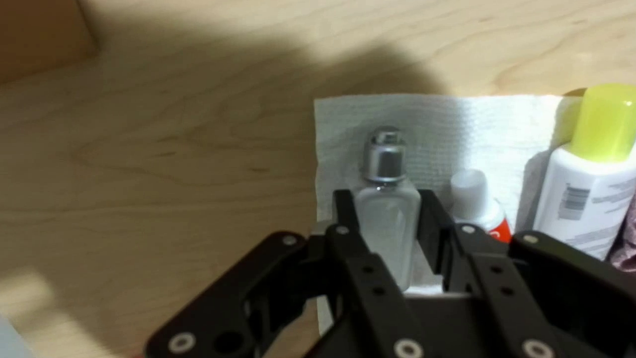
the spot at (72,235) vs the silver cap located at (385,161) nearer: silver cap located at (385,161)
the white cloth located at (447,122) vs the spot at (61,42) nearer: spot at (61,42)
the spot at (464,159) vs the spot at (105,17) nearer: spot at (105,17)
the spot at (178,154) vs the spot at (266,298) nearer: spot at (266,298)
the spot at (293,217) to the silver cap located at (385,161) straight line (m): 0.06
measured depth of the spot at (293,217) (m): 0.19
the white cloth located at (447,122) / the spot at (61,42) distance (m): 0.16
